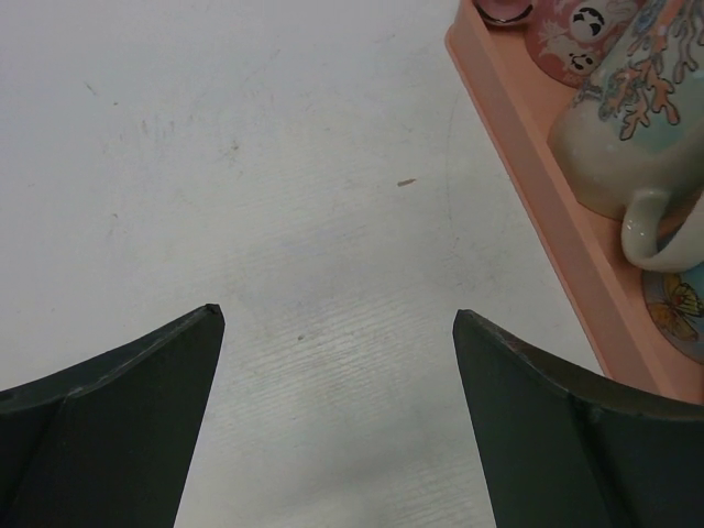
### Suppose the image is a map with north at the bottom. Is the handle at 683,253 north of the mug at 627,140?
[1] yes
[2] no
[1] yes

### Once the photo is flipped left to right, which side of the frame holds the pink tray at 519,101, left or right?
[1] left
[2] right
[1] left

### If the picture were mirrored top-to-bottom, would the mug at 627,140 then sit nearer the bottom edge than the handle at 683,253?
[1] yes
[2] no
[1] yes

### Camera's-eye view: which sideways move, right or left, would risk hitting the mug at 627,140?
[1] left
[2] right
[2] right

